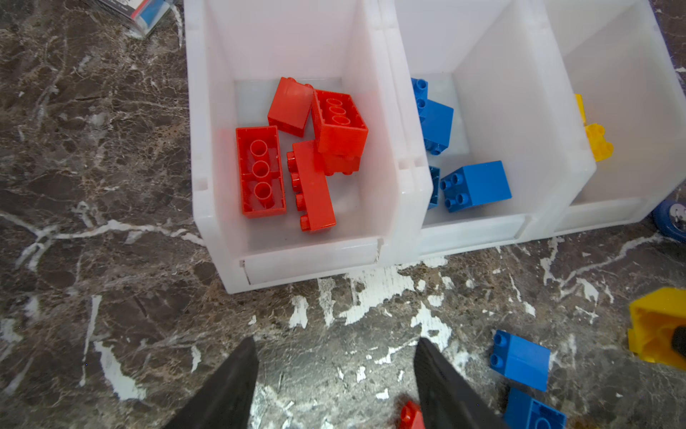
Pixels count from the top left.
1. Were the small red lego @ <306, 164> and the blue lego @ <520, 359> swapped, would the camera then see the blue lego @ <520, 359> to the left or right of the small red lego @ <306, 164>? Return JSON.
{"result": "left"}
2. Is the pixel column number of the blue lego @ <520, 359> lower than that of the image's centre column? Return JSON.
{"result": "no"}
